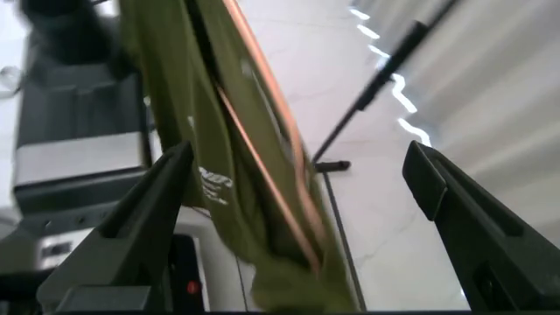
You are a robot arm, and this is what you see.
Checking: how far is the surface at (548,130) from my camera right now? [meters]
0.948 m
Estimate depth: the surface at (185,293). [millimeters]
696 mm
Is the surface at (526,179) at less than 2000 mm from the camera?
yep
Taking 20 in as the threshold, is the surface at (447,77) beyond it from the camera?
yep
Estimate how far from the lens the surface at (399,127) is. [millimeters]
1462 mm
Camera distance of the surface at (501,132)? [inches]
43.1 in
